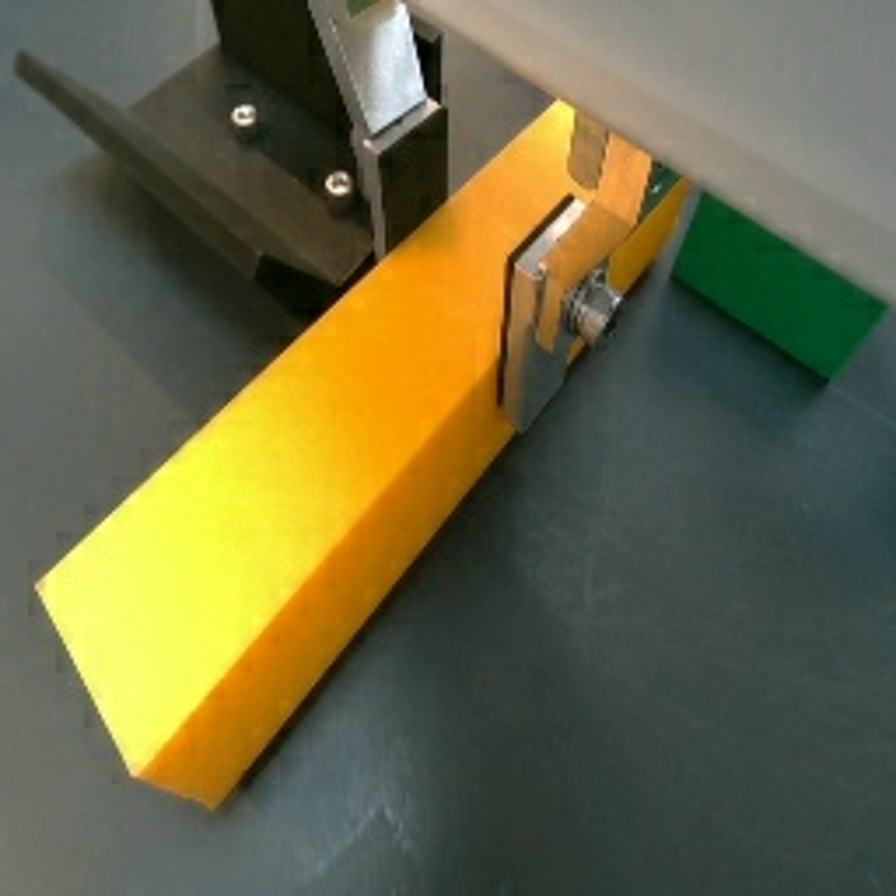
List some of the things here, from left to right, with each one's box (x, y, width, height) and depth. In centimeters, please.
1. black metal bracket: [18, 0, 430, 298], 21.5 cm
2. green block: [676, 196, 210, 182], 18.5 cm

